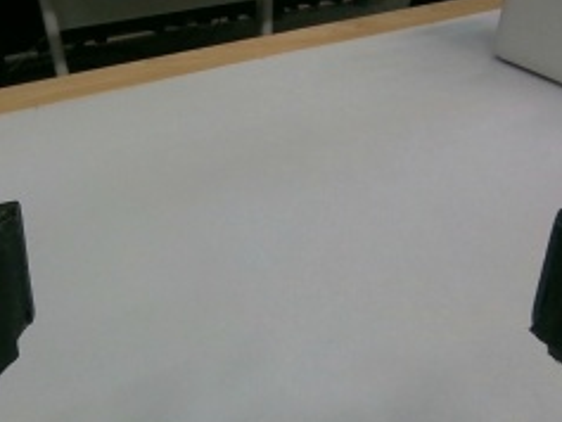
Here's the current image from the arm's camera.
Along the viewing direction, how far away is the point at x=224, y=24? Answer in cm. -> Roughly 227.2 cm.
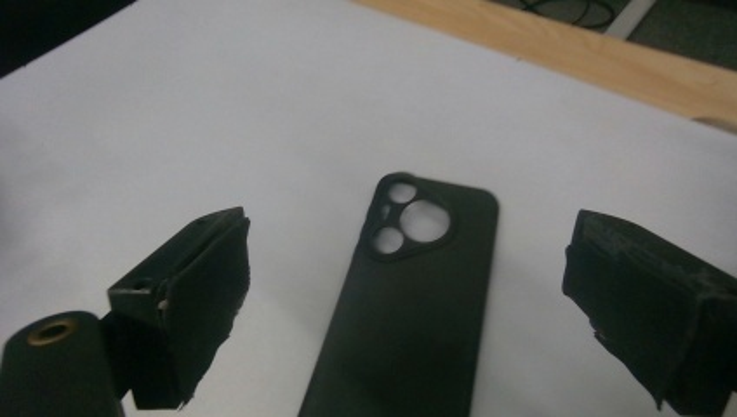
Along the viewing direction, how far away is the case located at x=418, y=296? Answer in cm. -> Roughly 20.1 cm.
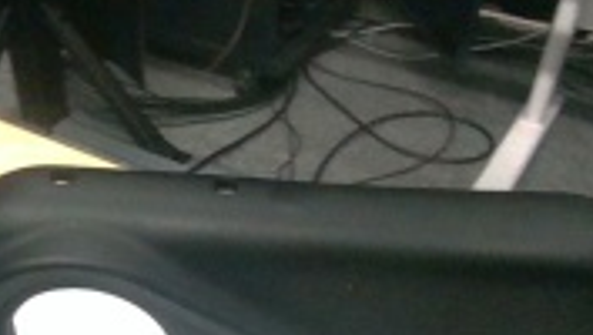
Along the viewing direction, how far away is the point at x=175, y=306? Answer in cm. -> Roughly 7.3 cm.
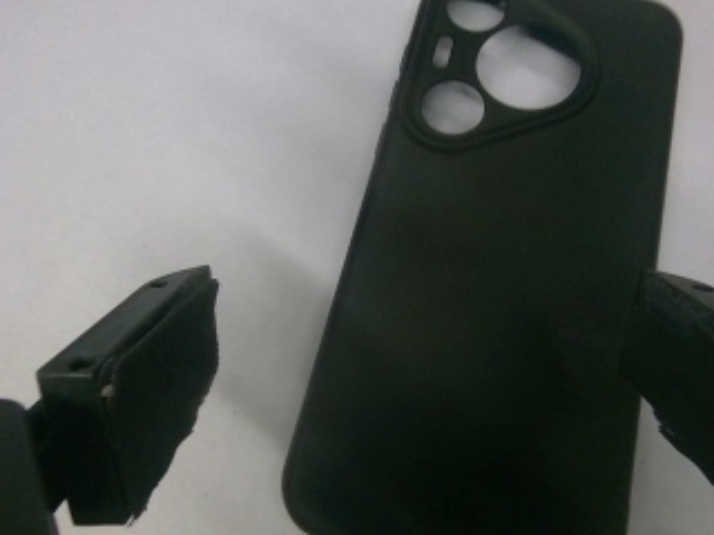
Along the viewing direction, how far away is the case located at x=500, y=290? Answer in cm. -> Roughly 11.9 cm.
